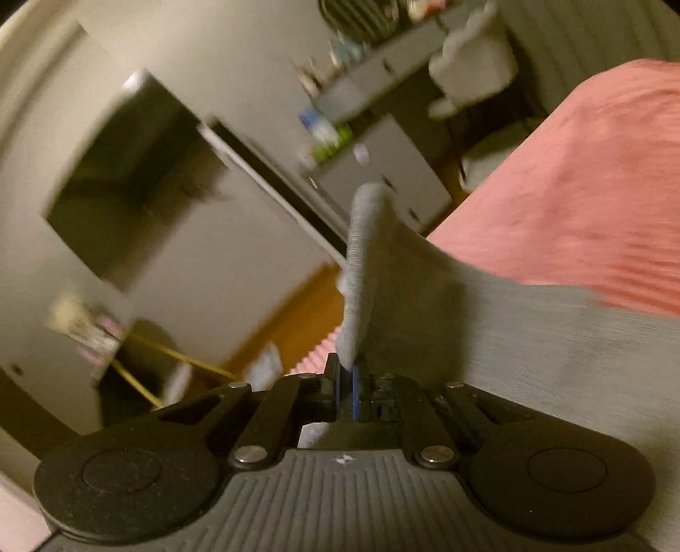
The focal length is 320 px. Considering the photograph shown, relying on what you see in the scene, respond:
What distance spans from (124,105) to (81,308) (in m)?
1.015

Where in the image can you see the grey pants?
(369, 271)

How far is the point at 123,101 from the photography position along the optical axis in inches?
41.35

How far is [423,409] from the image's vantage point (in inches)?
2.94

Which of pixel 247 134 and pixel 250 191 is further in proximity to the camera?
pixel 250 191

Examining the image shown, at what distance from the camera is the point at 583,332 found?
0.537 ft

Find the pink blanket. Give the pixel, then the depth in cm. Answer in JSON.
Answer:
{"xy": [574, 191], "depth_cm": 23.8}

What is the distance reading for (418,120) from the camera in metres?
1.171

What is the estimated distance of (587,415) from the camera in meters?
0.130

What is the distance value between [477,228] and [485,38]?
1034 millimetres

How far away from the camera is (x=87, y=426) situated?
1600 millimetres

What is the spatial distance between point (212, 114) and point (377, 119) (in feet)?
2.496

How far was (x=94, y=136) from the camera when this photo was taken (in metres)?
1.053

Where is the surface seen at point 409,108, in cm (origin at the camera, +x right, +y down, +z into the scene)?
(26.7, -73.7, 114.2)

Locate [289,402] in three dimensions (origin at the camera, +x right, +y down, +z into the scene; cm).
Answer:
(-1.4, 3.0, 7.9)

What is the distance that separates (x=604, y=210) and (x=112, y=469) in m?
0.330

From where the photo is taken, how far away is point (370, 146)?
3.698ft

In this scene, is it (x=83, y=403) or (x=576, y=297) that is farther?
(x=83, y=403)

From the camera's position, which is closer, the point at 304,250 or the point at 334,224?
the point at 334,224
